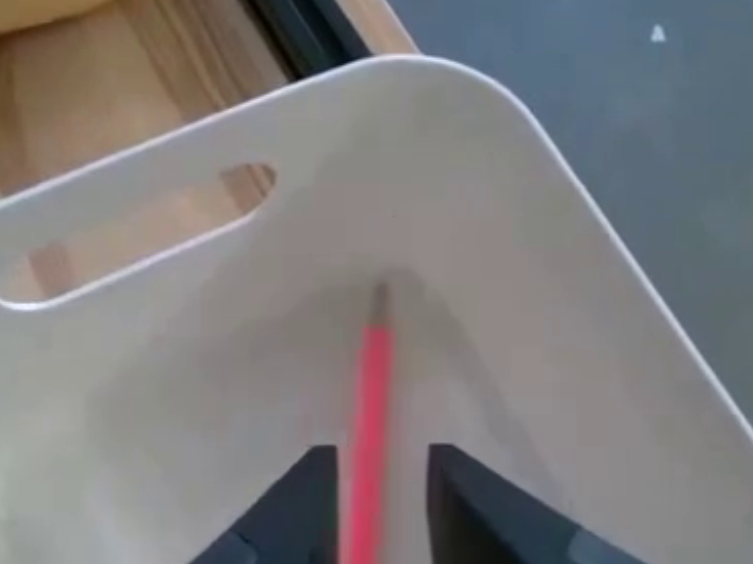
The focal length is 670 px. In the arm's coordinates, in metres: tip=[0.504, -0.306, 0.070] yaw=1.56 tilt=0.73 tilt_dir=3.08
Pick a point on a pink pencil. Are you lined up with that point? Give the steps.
Pink pencil: pixel (370, 470)
Spot straight below the gripper: (359, 520)
Error right in the picture ≈ 0.003 m
Error up in the picture ≈ 0.012 m
Picture right, in the arm's axes = (cos(yaw), sin(yaw)) = (cos(1.56), sin(1.56)) = (0.011, 1.000)
Picture up, in the arm's axes = (-sin(yaw), cos(yaw)) = (-1.000, 0.011)
Move = error right · picture right + error up · picture up = 0.003 · (0.011, 1.000) + 0.012 · (-1.000, 0.011) = (-0.012, 0.003) m
Goal = tip + move = (0.504, -0.306) + (-0.012, 0.003) = (0.492, -0.303) m
Length of the move = √((-0.012)² + 0.003²) = 0.012 m
Lined up (within 0.02 m)? 0.012 < 0.02, so yes
